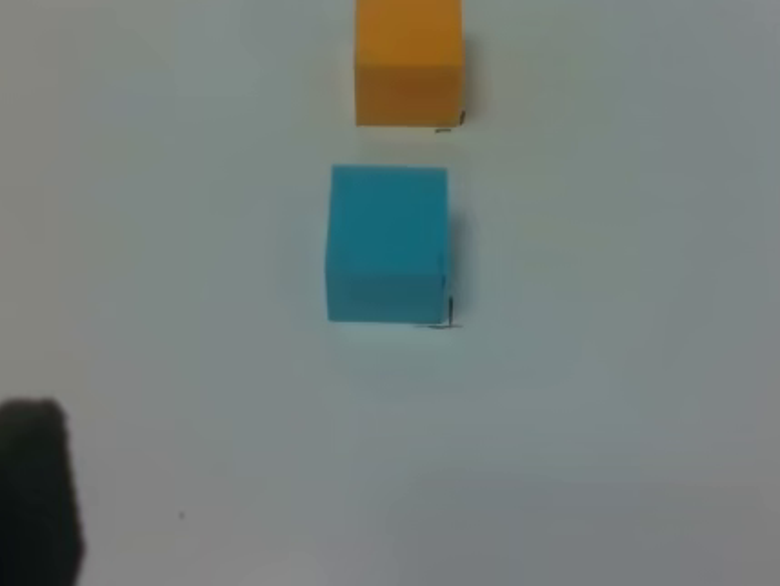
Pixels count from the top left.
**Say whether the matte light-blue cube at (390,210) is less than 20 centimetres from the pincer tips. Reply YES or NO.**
NO

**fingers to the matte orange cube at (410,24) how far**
30.8 centimetres

